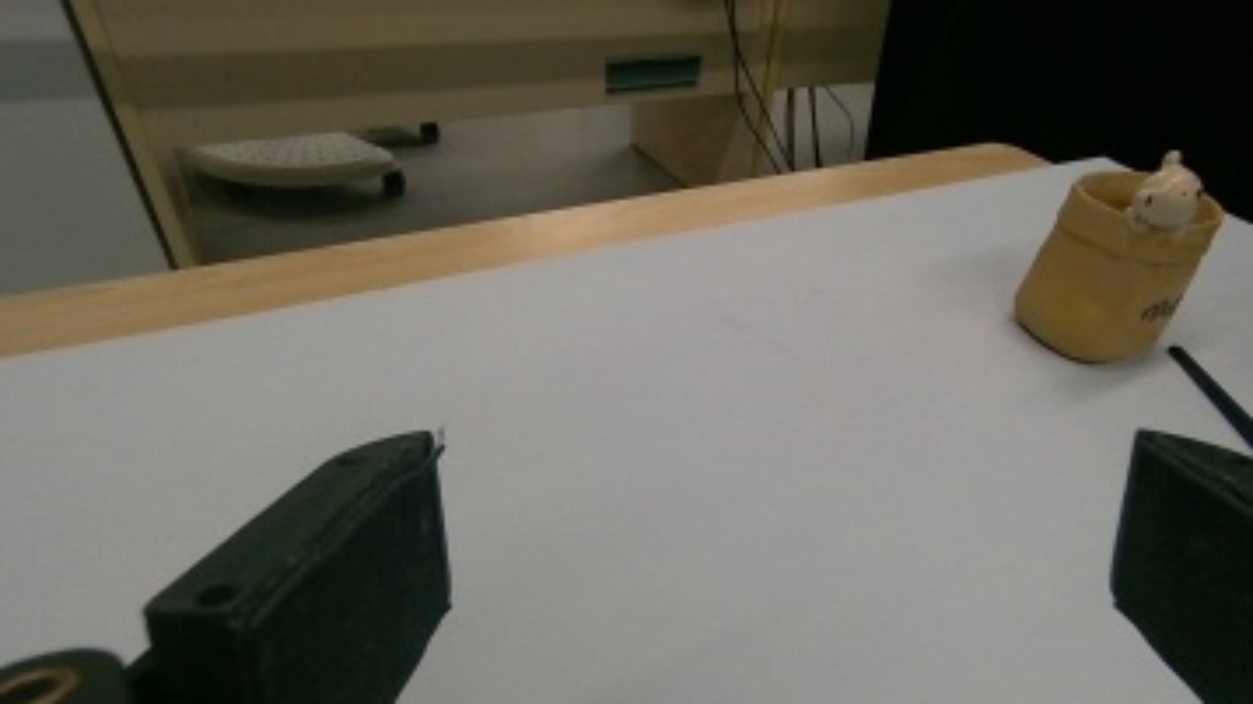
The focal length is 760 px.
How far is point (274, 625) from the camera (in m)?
0.061
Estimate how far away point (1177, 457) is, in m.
0.087
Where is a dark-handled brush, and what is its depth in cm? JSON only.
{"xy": [1237, 418], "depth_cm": 36.6}
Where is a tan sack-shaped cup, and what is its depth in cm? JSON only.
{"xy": [1118, 264], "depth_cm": 36.4}
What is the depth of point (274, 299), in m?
0.401
